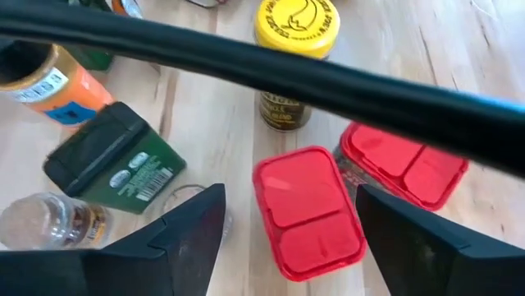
How wide must the gripper open to fit around the red box near [314, 231]? In centimetres, please. Leave out the unit. 5
Find the depth of the red-lidded jar near [381, 160]. In centimetres, please. Leave out the unit. 15
